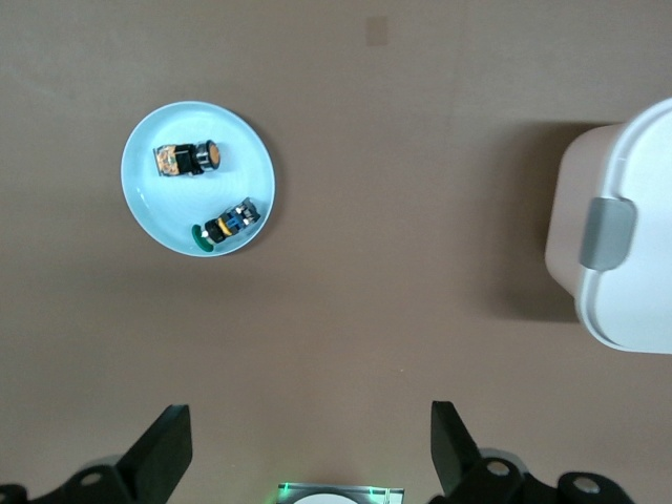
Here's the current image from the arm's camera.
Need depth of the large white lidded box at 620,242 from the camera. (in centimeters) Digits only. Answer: 35.5
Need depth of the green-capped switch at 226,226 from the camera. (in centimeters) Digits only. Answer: 47.6
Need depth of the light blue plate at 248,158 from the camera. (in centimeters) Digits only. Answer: 48.9
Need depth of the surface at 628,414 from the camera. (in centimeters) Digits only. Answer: 58.1
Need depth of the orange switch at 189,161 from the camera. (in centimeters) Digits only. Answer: 46.5
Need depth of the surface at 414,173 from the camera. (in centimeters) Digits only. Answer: 49.5
